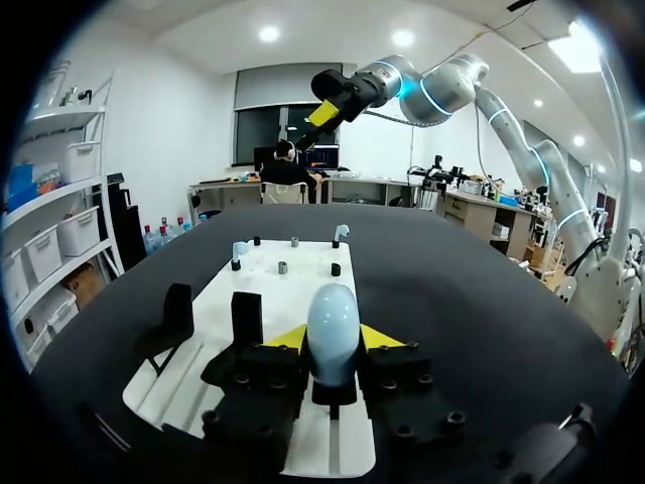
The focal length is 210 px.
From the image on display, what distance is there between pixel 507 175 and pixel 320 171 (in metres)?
2.82

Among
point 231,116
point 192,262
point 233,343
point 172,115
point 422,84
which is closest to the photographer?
point 233,343

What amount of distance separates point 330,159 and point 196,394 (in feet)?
8.81

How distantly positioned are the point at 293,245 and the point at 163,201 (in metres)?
2.27

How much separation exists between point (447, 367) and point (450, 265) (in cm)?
19.7

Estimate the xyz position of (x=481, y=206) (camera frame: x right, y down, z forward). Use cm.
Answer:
(122.5, -33.0, 141.7)

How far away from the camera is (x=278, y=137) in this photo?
260.5cm

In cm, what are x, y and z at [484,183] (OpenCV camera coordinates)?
(180.2, -75.1, 197.0)

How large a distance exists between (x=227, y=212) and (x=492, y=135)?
345.8 cm

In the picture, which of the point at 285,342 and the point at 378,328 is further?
the point at 378,328

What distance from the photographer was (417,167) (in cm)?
217.8

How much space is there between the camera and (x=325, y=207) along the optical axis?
64.3 cm

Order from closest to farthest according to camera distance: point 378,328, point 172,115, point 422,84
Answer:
point 378,328, point 422,84, point 172,115

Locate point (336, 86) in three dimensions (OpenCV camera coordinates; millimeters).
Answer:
(6, -281, 295)

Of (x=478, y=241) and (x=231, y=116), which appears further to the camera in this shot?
(x=231, y=116)

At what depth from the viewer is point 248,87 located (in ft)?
7.40

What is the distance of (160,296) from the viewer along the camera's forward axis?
17.7 centimetres

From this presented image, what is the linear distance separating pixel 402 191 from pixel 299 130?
1.59 metres

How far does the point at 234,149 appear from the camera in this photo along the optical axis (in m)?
2.64

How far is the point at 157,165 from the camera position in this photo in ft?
4.94

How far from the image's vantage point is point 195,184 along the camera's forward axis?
87.35 inches

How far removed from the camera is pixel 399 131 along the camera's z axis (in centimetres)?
242.2

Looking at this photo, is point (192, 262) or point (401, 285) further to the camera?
point (192, 262)
